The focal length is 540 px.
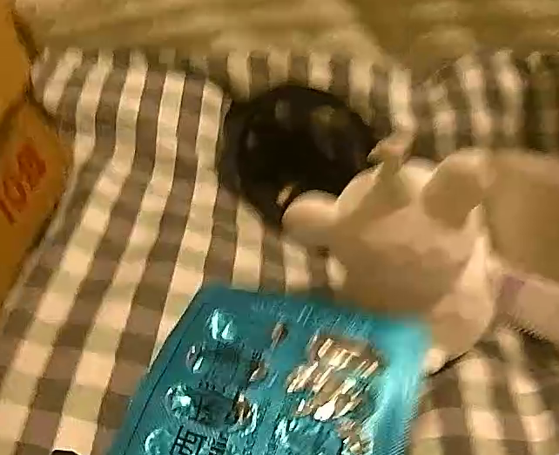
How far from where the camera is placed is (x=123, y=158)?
215 millimetres

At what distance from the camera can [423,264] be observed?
0.138 metres

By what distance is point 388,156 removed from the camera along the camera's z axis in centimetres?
13.0

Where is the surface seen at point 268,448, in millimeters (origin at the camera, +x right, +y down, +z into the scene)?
(-3, 51, 118)

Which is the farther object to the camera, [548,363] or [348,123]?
[348,123]

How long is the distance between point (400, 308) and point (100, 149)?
0.142 m

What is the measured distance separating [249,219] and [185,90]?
75 mm

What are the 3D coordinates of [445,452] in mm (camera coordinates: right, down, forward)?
(43, 58, 125)

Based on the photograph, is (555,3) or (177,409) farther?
(555,3)

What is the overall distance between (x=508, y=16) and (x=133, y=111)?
0.173m

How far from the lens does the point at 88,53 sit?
251 mm

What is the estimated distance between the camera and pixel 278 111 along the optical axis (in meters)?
0.199

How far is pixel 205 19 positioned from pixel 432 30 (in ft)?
0.345

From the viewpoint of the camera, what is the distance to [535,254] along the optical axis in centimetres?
14.6

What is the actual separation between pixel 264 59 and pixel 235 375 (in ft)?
0.518

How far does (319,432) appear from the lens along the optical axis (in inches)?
4.76

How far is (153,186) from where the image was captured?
0.683ft

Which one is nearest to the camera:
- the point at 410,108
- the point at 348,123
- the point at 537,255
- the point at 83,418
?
the point at 83,418

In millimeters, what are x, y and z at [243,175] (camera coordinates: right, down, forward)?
(-14, -21, 211)

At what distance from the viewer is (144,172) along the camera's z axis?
213mm

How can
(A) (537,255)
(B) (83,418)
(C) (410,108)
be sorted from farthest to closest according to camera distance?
1. (C) (410,108)
2. (A) (537,255)
3. (B) (83,418)

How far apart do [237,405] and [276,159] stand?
0.104 m

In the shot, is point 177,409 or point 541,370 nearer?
point 177,409
